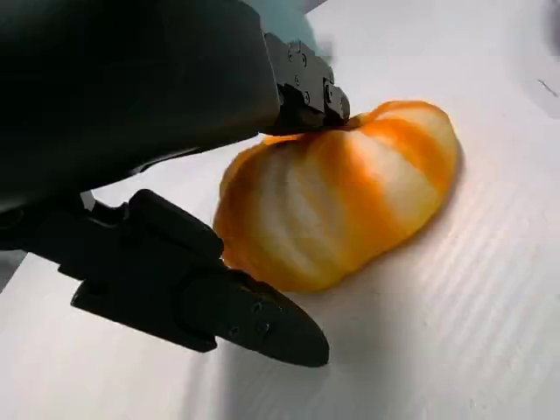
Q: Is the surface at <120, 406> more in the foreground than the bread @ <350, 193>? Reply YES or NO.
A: NO
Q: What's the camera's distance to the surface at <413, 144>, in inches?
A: ~4.8 in
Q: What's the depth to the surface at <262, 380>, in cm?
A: ~13.9 cm
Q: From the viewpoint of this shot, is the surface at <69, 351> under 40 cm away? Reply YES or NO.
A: YES
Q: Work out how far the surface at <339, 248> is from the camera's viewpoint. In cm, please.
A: ~12.6 cm
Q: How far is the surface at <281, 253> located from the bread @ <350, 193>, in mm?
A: ~33 mm
